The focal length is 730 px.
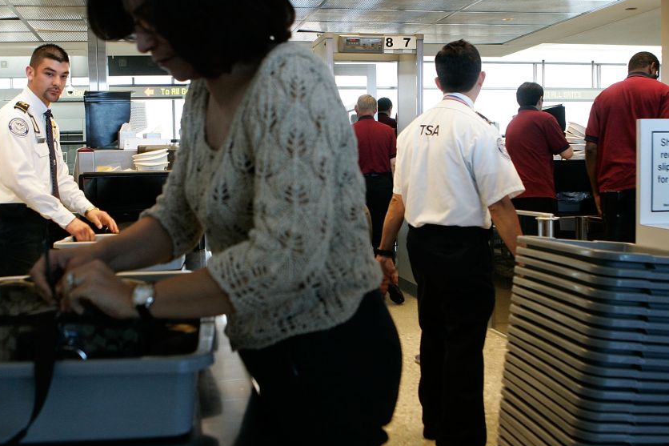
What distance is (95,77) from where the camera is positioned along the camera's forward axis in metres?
6.83

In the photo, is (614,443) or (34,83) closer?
(614,443)

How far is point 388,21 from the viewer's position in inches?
341

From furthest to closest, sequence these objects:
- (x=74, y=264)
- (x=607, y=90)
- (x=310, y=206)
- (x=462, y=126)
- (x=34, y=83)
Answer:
(x=607, y=90) > (x=34, y=83) > (x=462, y=126) > (x=74, y=264) > (x=310, y=206)

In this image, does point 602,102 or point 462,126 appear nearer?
point 462,126

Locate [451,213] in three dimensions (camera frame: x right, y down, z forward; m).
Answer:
(0.39, -0.03, 2.45)

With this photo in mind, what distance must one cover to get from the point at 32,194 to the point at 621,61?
1526 cm

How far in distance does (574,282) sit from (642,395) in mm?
259

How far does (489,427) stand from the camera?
3007mm

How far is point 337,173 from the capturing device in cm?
86

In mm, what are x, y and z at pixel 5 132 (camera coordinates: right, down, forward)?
(-1371, -377, 3009)

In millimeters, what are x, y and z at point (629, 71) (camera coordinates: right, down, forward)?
(1822, -935, 4558)

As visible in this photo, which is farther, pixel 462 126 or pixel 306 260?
pixel 462 126

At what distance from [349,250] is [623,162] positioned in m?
3.79

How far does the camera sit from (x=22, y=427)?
0.80 m

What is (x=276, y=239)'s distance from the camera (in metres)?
0.78

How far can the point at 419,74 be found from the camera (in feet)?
22.0

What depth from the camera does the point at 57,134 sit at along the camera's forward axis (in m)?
3.42

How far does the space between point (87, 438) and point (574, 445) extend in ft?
3.35

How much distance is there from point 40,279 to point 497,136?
73.0 inches

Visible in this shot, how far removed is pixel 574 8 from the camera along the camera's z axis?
802cm

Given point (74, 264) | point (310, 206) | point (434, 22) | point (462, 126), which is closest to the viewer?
point (310, 206)

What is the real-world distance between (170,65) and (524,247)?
1.19 m
